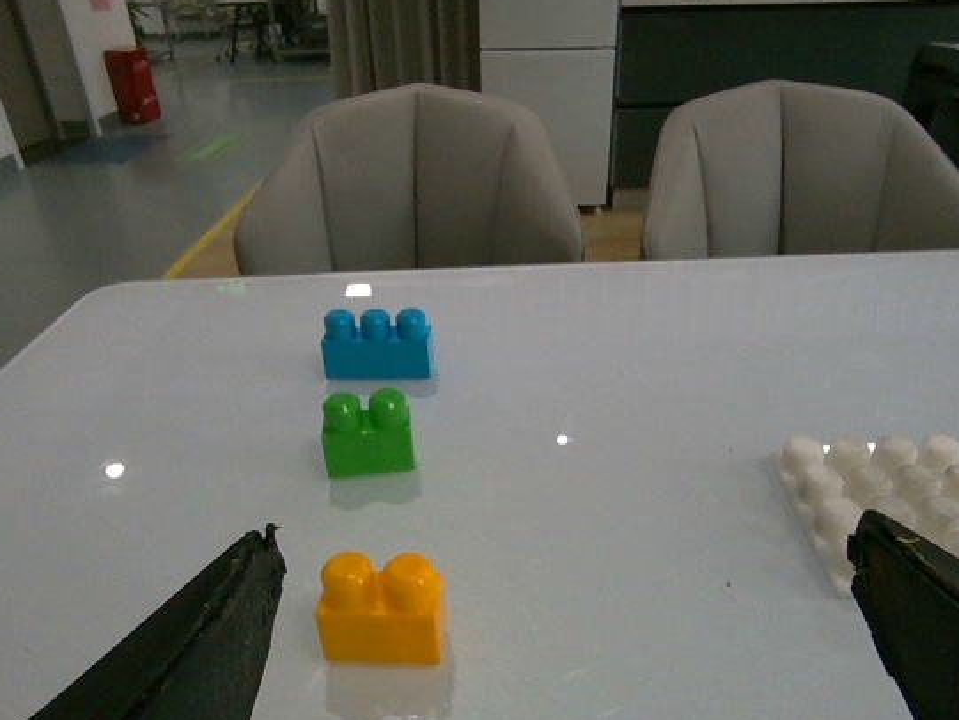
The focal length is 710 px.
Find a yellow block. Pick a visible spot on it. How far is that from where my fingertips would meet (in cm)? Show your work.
Where the fingertips would meet: at (544, 519), depth ~ 10.2 cm
Yellow block: at (383, 609), depth ~ 36.7 cm
Forward = object depth - fingertip depth = 36.7 - 10.2 = 26.5 cm
Right of the fingertips ~ -6.0 cm
Down from the fingertips ~ 10.3 cm
Distance = sqrt(forward**2 + right**2 + down**2) = sqrt(26.5**2 + (-6.0)**2 + 10.3**2) = 29.1 cm
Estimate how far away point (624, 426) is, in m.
0.58
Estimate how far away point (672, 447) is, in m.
0.55
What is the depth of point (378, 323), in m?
0.61
